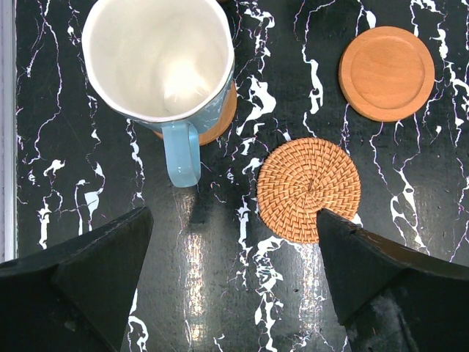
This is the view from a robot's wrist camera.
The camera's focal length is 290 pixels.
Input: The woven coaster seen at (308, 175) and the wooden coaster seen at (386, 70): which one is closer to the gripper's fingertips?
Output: The woven coaster
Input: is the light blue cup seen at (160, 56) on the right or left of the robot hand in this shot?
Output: Left
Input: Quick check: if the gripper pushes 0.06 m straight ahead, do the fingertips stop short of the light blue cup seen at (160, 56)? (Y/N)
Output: Y
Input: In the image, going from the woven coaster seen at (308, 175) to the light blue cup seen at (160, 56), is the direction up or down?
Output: Up
